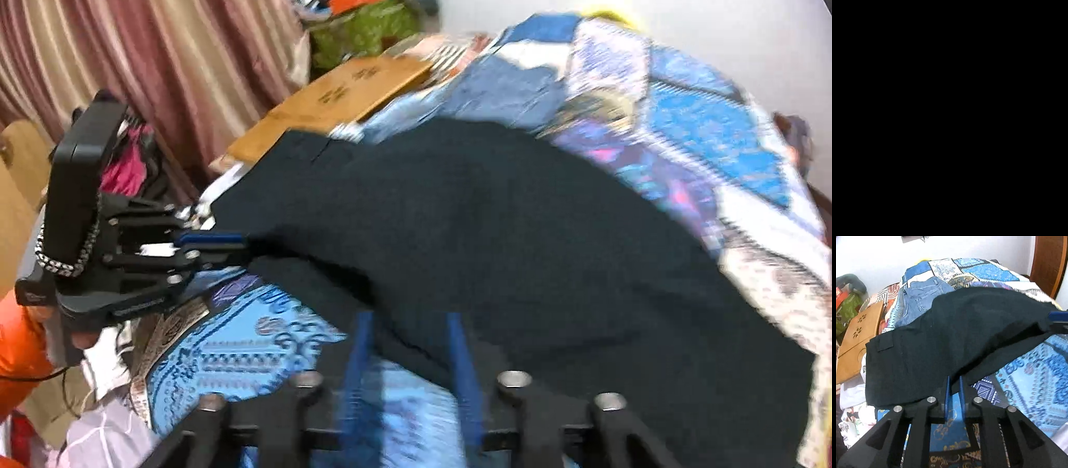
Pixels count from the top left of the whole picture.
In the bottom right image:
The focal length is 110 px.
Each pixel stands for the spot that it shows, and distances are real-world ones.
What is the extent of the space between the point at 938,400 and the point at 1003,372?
84 millimetres

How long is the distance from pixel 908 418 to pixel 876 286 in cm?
171.1

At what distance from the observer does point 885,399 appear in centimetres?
15.8

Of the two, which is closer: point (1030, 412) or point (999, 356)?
point (1030, 412)

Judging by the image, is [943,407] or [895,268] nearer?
[943,407]

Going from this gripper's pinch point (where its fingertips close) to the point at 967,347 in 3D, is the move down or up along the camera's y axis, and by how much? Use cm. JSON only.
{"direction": "up", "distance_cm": 4.0}

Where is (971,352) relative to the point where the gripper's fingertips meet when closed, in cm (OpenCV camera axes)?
(2.1, -3.3, 0.9)

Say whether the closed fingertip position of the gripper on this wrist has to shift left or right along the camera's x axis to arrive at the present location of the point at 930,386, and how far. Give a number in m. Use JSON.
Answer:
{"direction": "left", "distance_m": 0.037}

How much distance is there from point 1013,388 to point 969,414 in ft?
0.213

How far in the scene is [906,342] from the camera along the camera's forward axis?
0.233 m

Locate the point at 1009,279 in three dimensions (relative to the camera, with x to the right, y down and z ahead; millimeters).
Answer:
(290, -371, 415)

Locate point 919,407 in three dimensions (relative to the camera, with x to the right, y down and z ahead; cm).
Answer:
(-2.4, 4.1, 7.1)

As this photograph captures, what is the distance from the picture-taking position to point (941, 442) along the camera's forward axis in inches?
3.69

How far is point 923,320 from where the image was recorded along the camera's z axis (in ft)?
0.826

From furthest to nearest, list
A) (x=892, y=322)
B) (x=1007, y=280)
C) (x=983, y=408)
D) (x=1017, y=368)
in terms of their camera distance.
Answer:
(x=1007, y=280)
(x=892, y=322)
(x=1017, y=368)
(x=983, y=408)

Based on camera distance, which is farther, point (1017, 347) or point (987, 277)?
point (987, 277)

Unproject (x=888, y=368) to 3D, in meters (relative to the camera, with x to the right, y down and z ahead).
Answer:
(-0.132, 0.035, 0.198)

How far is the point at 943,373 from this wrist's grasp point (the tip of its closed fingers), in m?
0.034

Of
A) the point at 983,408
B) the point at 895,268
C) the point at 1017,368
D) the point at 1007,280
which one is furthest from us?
the point at 895,268

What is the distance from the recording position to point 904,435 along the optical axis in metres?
0.054

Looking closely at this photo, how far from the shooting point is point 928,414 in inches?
2.65

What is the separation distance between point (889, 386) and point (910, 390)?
49 mm

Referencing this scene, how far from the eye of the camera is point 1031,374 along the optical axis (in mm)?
103

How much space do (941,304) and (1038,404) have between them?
0.254 metres

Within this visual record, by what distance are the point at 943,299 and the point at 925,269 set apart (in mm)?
509

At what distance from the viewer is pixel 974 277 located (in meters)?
0.382

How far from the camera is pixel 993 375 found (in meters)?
0.123
